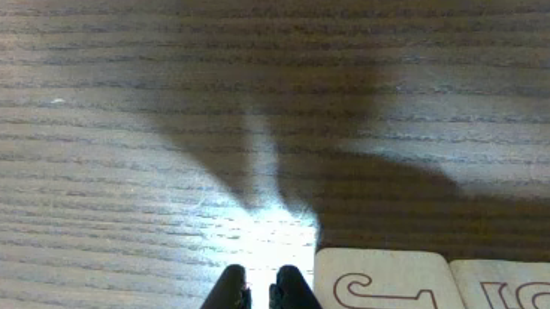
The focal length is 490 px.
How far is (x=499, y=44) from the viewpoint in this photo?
9.2cm

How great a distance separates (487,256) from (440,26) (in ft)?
0.175

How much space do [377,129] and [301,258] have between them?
0.120ft

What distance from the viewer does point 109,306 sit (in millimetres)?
128

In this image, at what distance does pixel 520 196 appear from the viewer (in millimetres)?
104

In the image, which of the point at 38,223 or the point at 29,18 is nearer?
the point at 29,18

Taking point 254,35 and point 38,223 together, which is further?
point 38,223

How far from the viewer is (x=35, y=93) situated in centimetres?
10.5

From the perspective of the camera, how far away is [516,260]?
0.111 metres

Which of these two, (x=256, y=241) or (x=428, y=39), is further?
(x=256, y=241)

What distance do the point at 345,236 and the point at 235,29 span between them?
2.07 inches

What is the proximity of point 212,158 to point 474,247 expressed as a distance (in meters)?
0.061

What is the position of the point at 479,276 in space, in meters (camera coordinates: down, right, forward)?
(0.025, 0.043, 0.105)

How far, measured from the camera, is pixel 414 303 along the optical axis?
9.4 centimetres

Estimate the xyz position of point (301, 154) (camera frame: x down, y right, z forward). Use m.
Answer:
(0.000, 0.006, 0.105)

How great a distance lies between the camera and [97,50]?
0.099 meters

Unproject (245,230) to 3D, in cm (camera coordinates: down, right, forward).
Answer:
(1.8, -0.7, 11.4)

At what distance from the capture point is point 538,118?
9.7 centimetres

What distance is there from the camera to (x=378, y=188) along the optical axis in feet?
0.350

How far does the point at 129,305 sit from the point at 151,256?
18mm

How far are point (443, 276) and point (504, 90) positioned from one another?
0.039m
